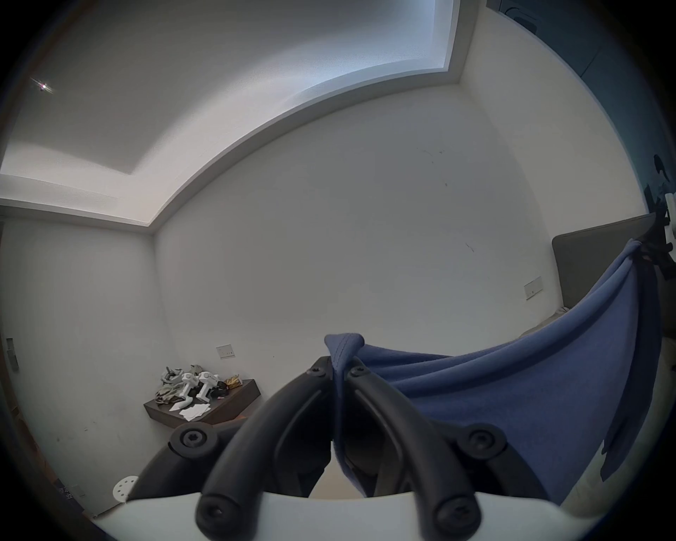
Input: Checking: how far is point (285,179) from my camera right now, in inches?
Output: Around 47.7 in.
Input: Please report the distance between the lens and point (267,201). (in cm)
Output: 123.6 cm.
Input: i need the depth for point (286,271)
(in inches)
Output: The camera is 47.2 in from point (286,271).
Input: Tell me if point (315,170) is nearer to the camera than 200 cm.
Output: yes
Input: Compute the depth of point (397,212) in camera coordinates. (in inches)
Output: Depth: 41.8 in.
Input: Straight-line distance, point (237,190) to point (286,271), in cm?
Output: That's roughly 75.2 cm.
